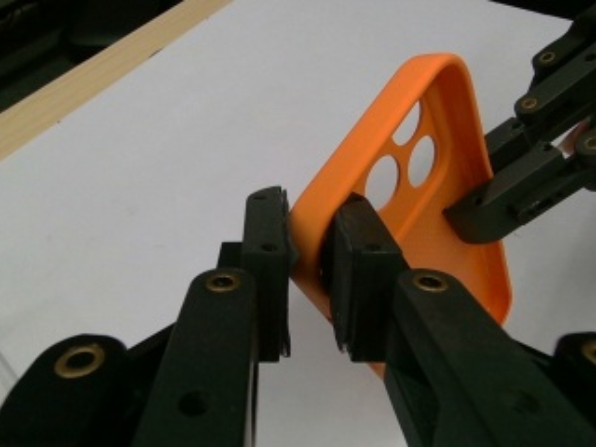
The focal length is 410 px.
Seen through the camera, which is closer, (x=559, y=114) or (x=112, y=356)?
(x=112, y=356)

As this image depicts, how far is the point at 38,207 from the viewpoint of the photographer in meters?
0.310

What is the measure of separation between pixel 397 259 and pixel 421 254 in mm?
88

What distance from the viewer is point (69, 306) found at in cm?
26.1

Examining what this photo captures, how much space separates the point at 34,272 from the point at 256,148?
7.50 inches

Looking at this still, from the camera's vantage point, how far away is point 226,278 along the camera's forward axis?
77mm

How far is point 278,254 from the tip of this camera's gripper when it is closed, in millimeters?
32

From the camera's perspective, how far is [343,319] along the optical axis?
0.289 ft

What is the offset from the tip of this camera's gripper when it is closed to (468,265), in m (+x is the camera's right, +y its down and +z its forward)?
(0.070, 0.016, 0.069)

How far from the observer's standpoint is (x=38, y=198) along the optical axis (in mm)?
316

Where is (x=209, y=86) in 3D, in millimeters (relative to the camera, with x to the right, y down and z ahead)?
(-86, -132, 386)

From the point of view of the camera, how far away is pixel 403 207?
0.148 meters

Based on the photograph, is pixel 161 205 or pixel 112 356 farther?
pixel 161 205

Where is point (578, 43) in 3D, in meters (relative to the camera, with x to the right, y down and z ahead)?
(0.106, -0.068, 0.157)

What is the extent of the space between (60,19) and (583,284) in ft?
7.090

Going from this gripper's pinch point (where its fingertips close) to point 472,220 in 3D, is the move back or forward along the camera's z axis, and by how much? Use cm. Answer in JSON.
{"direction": "forward", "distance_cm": 3.8}

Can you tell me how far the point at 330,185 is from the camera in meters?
0.102

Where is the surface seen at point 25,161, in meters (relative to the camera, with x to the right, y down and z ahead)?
(-0.239, -0.055, 0.341)

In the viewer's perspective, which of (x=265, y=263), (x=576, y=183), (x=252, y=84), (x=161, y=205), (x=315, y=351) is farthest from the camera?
(x=252, y=84)

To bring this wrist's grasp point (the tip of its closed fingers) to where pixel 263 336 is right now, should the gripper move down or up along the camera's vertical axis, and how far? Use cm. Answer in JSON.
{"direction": "down", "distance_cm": 2.1}

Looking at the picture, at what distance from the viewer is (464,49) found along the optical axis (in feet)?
1.319

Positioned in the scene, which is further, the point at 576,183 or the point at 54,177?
the point at 54,177

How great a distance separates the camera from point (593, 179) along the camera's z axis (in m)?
0.137

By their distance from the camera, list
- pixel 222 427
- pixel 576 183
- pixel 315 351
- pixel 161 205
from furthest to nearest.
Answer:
1. pixel 161 205
2. pixel 315 351
3. pixel 576 183
4. pixel 222 427

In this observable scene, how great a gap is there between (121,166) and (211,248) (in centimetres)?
11.9
